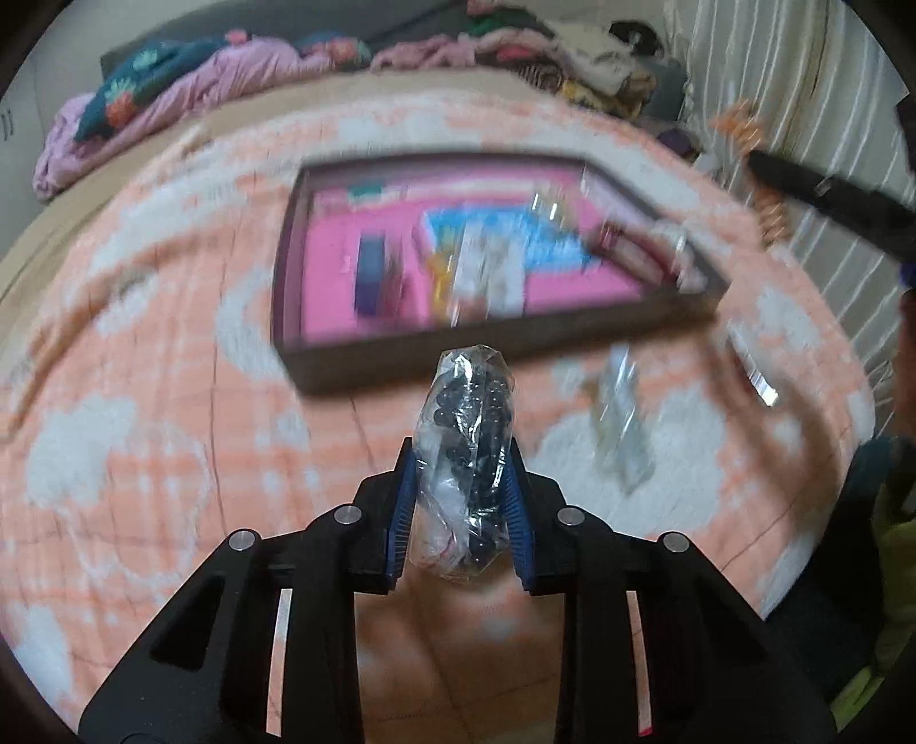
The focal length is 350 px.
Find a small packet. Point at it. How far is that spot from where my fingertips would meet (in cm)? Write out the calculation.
Where the fingertips would meet: at (456, 456), depth ≈ 13.1 cm
Small packet: at (462, 435), depth ≈ 11.0 cm
Forward = object depth - fingertip depth = 11.0 - 13.1 = -2.1 cm
Right of the fingertips ≈ 0.2 cm
Down from the fingertips ≈ -1.2 cm
Distance = √(forward² + right² + down²) = √((-2.1)² + 0.2² + (-1.2)²) = 2.4 cm
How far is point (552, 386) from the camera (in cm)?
18.0
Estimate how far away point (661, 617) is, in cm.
4.8
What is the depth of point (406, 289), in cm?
21.2
